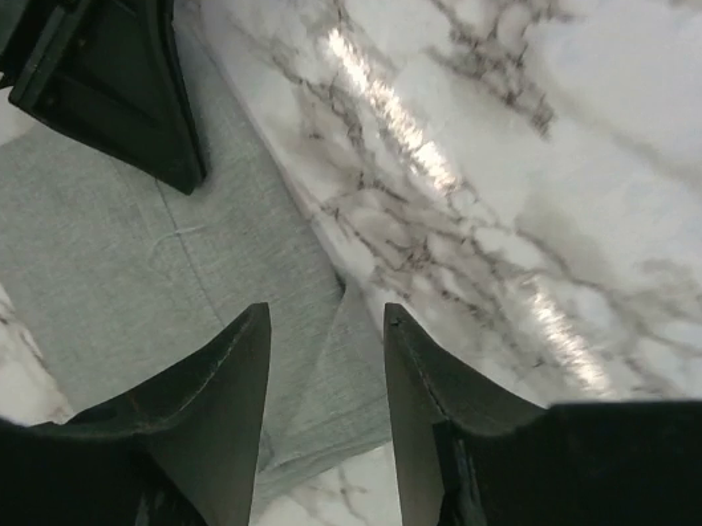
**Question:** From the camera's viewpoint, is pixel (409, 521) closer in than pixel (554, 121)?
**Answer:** yes

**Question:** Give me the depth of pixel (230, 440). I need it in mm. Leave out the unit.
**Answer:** 98

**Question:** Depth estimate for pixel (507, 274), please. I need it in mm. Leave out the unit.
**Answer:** 251

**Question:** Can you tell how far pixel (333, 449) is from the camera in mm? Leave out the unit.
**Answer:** 269

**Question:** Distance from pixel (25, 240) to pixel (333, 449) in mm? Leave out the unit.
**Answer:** 216

